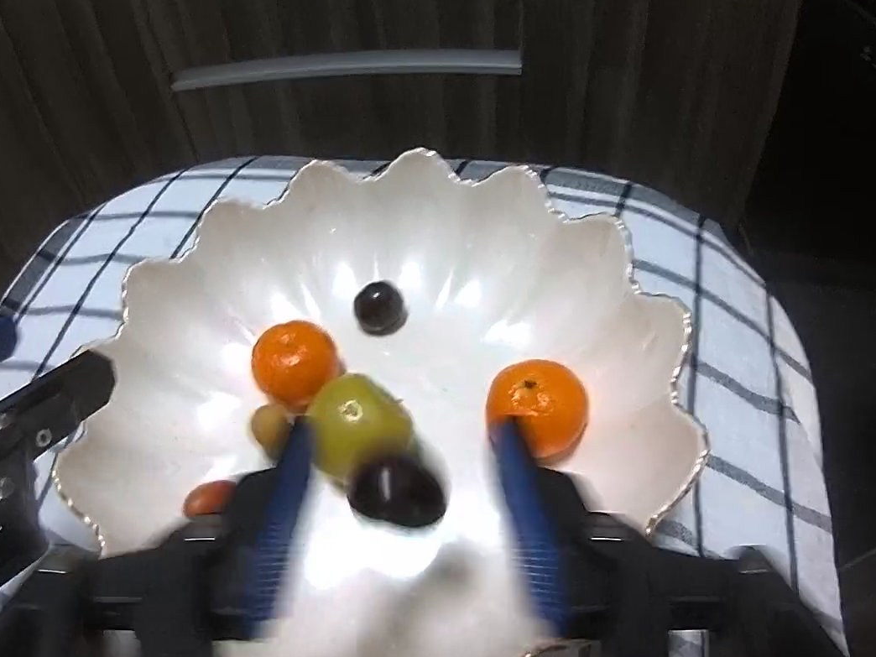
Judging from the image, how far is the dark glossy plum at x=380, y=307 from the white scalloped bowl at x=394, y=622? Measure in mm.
Best guess: 159 millimeters.
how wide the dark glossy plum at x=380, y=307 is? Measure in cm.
It's about 2.8 centimeters across.
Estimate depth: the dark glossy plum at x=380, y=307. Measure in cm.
It's roughly 27.6 centimeters from the lens.
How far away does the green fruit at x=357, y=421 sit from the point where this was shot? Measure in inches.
Close to 8.0 inches.
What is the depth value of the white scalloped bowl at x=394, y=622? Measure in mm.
Roughly 178 millimeters.
